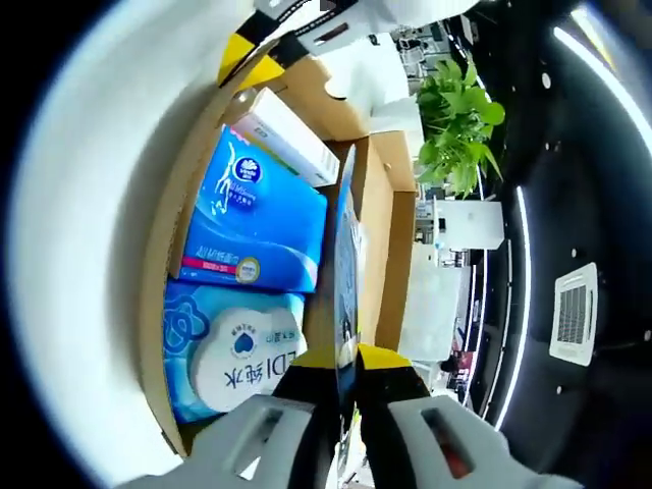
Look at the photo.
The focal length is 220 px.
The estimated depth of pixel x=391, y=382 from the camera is 6.9 centimetres.
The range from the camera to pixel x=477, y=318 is 417.1 centimetres.
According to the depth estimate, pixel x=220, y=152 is 10.7 centimetres from the camera.
